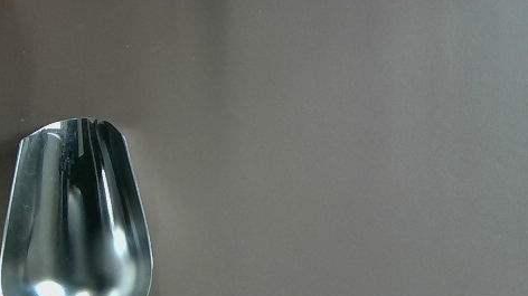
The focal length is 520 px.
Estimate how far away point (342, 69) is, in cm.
37.0
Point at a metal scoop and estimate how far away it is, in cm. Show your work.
Location: (76, 232)
Edges: (0, 250), (151, 250)
Apparent size = 151 - 0 = 151 px
Real size ≈ 9.7 cm
Distance = focal length × real size / apparent size = 520 × 9.7 / 151 = 33.4 cm
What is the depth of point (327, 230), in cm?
37.3
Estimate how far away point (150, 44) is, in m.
0.365
